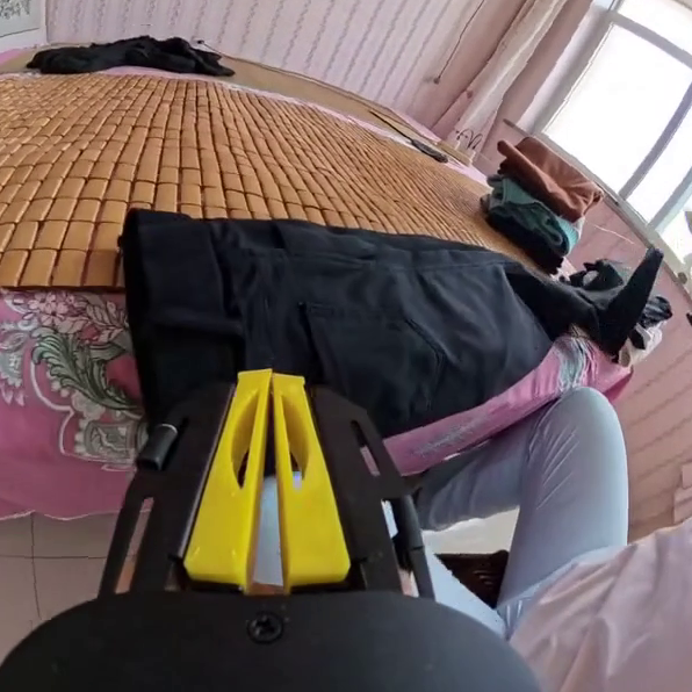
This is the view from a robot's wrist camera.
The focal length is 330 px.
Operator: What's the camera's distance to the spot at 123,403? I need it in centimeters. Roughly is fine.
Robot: 22 cm
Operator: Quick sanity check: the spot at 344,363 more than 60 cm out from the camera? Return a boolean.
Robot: false
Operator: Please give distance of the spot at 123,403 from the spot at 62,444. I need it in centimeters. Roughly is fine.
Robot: 7 cm
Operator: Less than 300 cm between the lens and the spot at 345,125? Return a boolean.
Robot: true
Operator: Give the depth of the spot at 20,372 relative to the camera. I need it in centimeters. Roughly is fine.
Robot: 17 cm
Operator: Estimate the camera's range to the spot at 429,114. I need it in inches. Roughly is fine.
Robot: 101 in
